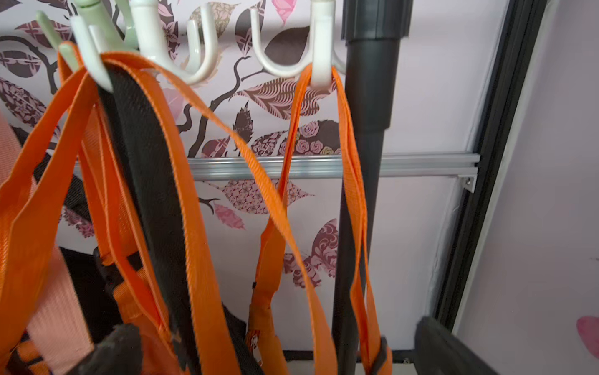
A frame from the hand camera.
Pixel [445, 48] sits 44.3 cm from the camera.
Between pixel [465, 105] and pixel [106, 58], the one that lies farther from the camera is pixel [465, 105].
Pixel [46, 318] sits 23.1 cm from the camera.
The straight-line distance between pixel [524, 96] and pixel [597, 252] is 20.8 cm.
The camera sees pixel [569, 374] at a depth of 38.9 cm.
